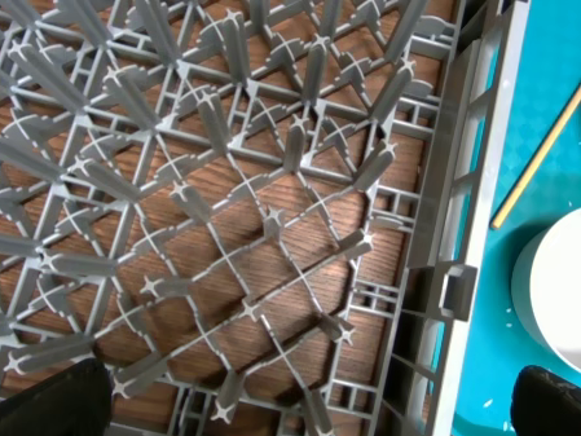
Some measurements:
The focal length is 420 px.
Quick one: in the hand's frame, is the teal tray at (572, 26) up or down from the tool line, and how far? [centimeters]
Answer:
7.5 cm up
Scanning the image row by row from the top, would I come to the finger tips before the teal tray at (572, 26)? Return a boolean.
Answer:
False
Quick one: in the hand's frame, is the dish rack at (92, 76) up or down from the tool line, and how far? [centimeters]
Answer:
4.2 cm up
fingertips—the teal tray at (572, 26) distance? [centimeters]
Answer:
40.3 cm
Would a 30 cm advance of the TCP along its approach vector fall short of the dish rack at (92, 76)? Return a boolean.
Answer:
False
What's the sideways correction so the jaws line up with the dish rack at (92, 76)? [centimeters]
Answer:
15.8 cm left
